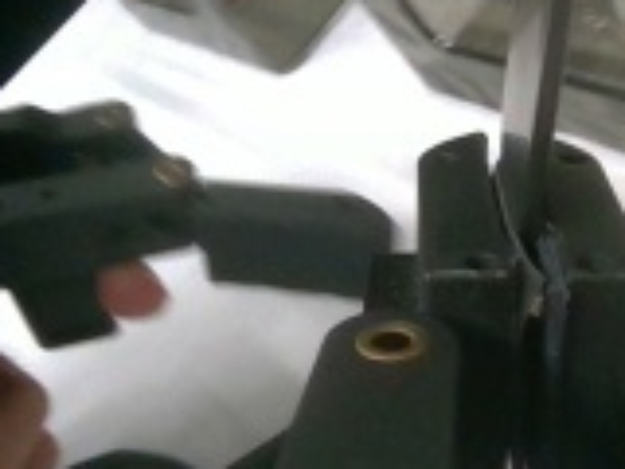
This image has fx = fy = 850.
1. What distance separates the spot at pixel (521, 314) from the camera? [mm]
81
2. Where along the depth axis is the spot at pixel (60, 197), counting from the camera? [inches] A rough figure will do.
7
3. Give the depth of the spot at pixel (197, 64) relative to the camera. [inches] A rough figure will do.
16
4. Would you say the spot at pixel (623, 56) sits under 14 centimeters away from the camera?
nope
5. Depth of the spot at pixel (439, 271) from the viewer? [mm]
79
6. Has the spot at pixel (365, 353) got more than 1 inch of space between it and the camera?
yep
